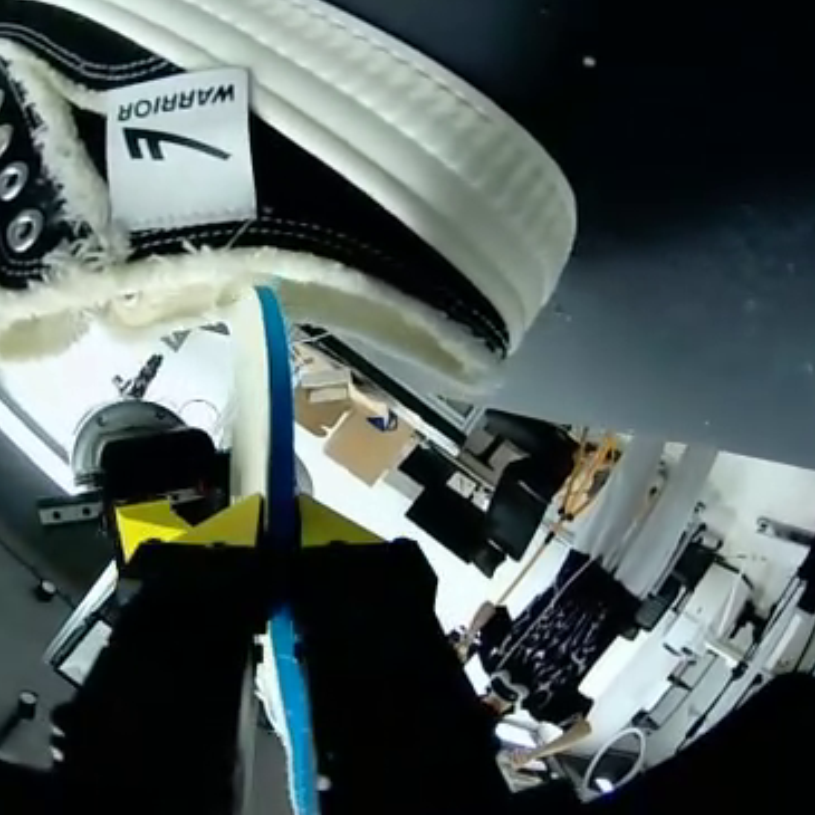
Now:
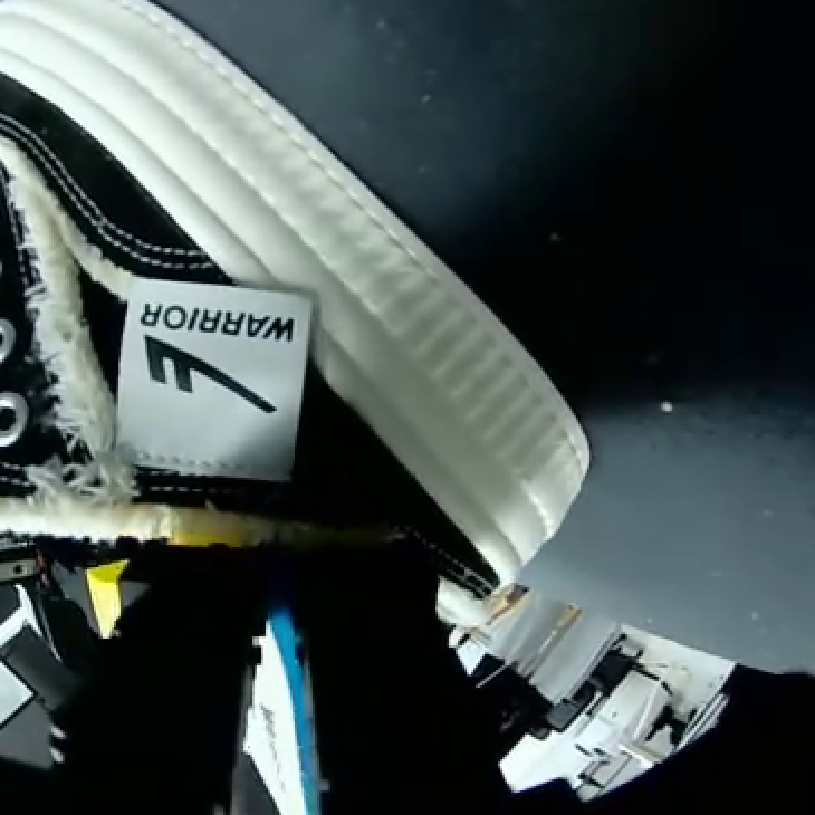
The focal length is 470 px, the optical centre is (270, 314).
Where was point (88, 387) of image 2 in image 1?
[86, 182]
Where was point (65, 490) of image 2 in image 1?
[73, 260]
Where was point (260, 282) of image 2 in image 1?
[206, 66]
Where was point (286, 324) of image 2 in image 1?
[228, 89]
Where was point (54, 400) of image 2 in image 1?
[62, 202]
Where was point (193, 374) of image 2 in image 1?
[162, 144]
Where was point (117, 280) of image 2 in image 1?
[98, 101]
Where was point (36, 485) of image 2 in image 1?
[50, 264]
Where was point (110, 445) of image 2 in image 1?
[106, 220]
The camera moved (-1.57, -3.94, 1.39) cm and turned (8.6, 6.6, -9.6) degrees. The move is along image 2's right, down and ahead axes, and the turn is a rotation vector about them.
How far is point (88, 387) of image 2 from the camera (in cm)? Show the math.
Same point in image 1: (86, 182)
Lens distortion: too large to triangulate
Estimated depth ≈ 8.9 cm
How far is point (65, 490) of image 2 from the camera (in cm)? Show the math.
Same point in image 1: (73, 260)
Lens distortion: too large to triangulate
Estimated depth ≈ 8.1 cm
